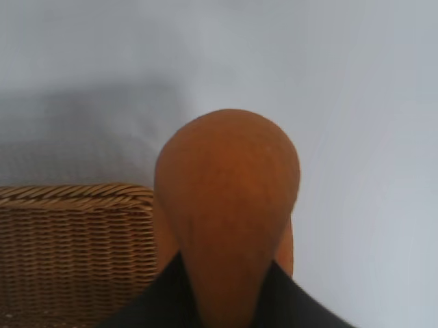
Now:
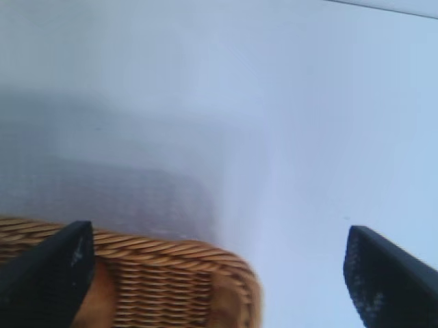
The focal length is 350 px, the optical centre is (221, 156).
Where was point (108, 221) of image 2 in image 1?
[73, 177]
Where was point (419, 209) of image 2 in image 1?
[359, 116]
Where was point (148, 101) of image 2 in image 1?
[86, 65]
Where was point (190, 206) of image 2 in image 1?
[138, 152]
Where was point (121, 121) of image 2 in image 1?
[67, 88]
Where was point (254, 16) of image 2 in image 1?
out of view
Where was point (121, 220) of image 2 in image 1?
[83, 174]
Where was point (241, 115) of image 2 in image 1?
[169, 60]
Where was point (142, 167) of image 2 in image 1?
[91, 125]
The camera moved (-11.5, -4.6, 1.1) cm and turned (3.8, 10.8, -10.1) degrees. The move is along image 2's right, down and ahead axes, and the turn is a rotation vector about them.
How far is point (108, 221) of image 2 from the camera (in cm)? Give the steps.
In image 1: (73, 177)
Lens distortion: small
Without the rotation = (73, 177) rotated by (-3.8, -10.8, 10.1) degrees = (-17, 168)
Disparity in x = -17 - 108 = -125 px
Pixels from centre = -17 - 221 = -238 px
Depth = (focal length × move right - pixels from centre × move ahead) / disparity = (350 × (-11.5) - (-238) × 1.1) / (-125) = (-4025 - (-261.8)) / (-125) = -3763.2 / (-125) = 30.1 cm
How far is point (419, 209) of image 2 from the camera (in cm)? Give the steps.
In image 1: (359, 116)
Lens distortion: small
Without the rotation = (359, 116) rotated by (-3.8, -10.8, 10.1) degrees = (290, 159)
Disparity in x = 290 - 419 = -129 px
Pixels from centre = 290 - 221 = 69 px
Depth = (focal length × move right - pixels from centre × move ahead) / disparity = (350 × (-11.5) - 69 × 1.1) / (-129) = (-4025 - 75.9) / (-129) = -4100.9 / (-129) = 31.8 cm
